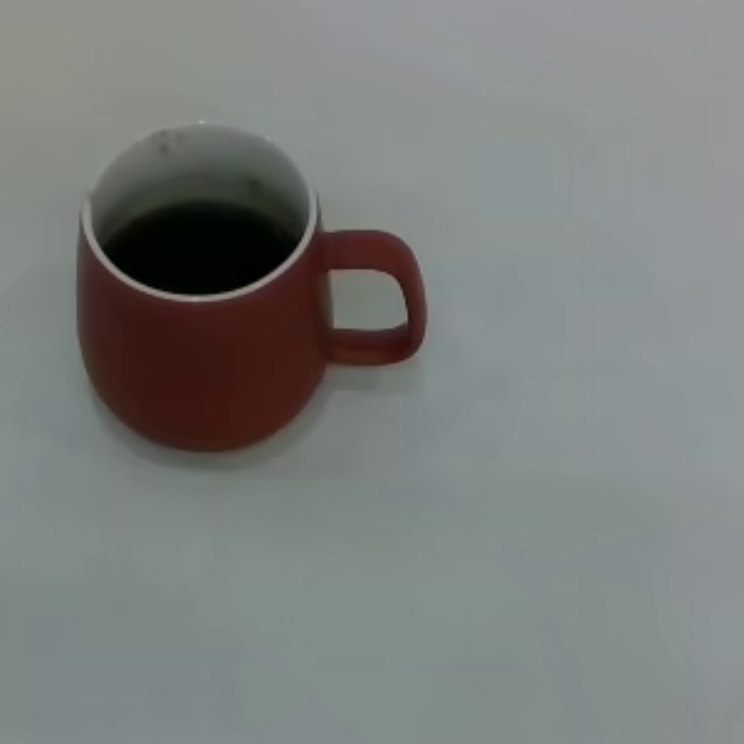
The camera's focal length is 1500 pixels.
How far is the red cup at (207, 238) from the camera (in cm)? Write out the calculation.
Real size ~ 11.1 cm
Edges: (150, 137), (302, 407)
Apparent size = sqrt((302 - 150)**2 + (407 - 137)**2) = 310 px
Depth = focal length * real size / apparent size = 1500 * 11.1 / 310 = 53.7 cm
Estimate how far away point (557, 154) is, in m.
0.651
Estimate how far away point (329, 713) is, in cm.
52.5
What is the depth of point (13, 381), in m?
0.592
